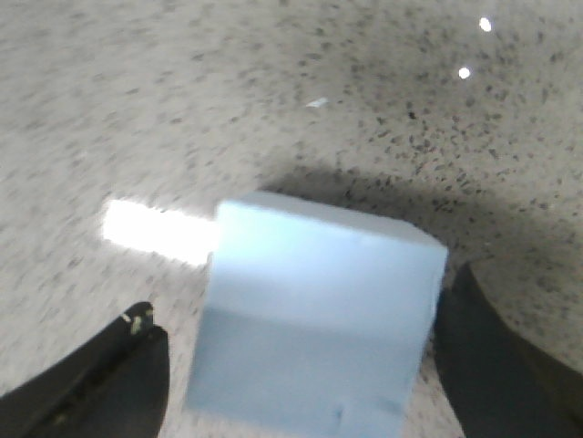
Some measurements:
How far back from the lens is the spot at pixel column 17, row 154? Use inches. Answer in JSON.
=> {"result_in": 7.0}
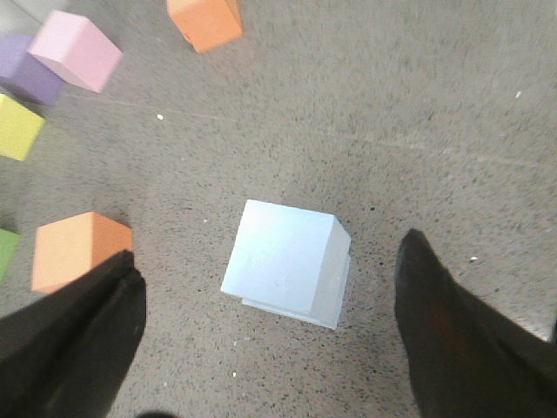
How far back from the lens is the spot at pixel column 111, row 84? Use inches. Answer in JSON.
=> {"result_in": 20.6}
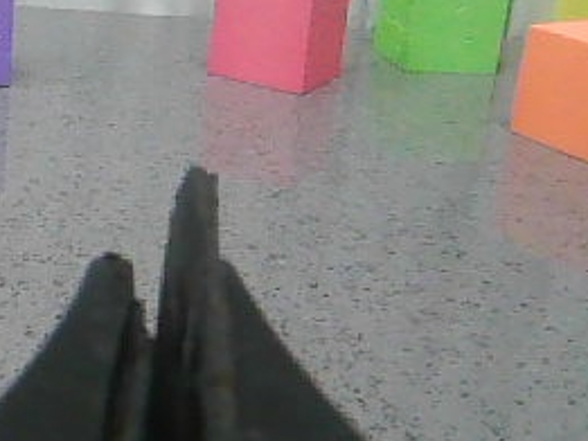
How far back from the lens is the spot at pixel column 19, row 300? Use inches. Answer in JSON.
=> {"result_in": 14.3}
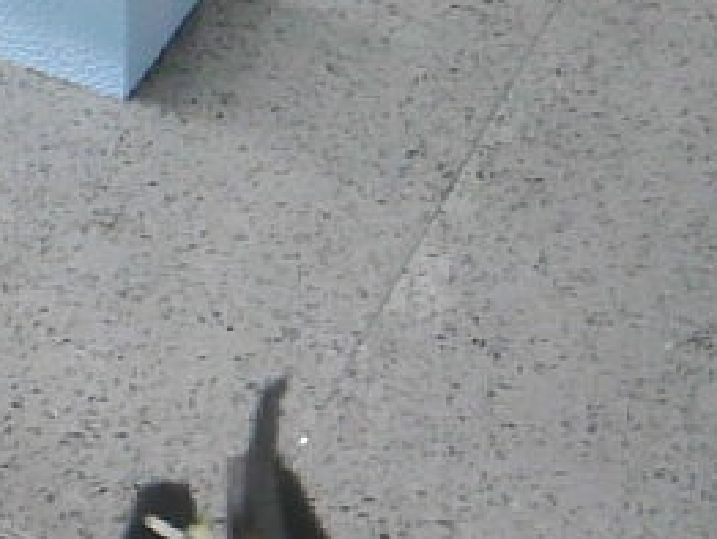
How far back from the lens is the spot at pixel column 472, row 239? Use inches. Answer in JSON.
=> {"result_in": 16.3}
